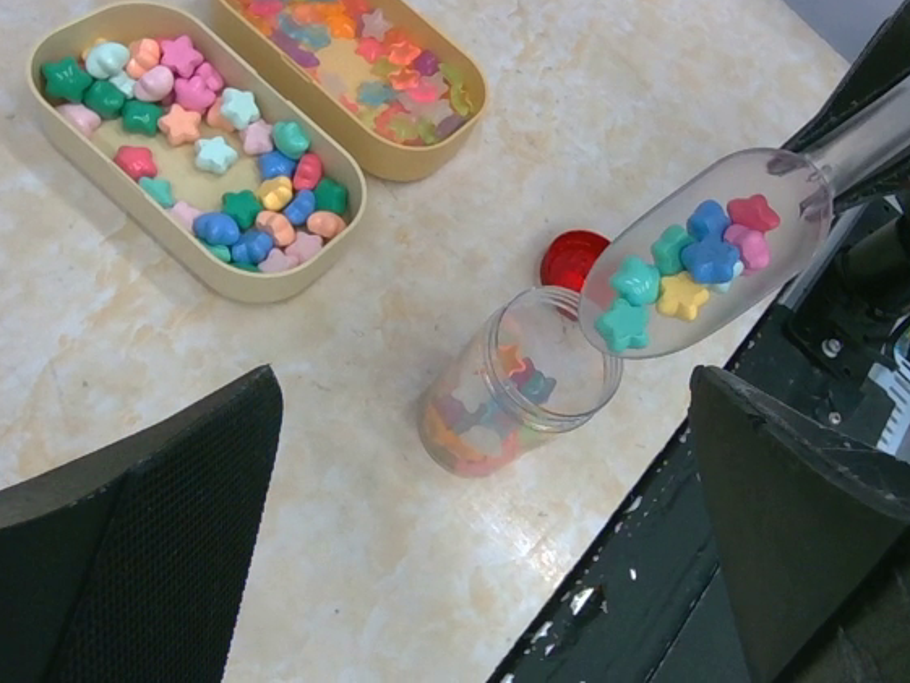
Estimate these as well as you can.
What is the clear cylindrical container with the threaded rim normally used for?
Storing small items
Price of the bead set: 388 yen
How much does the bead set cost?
388 yen
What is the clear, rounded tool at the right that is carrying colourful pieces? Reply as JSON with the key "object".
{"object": "scoop"}
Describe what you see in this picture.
A clear scoop holding colourful star-shaped pieces is held over an open transparent jar on a pale mottled surface, with a red lid and two beige trays of small colourful pieces nearby.
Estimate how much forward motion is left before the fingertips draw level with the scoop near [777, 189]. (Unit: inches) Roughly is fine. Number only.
6
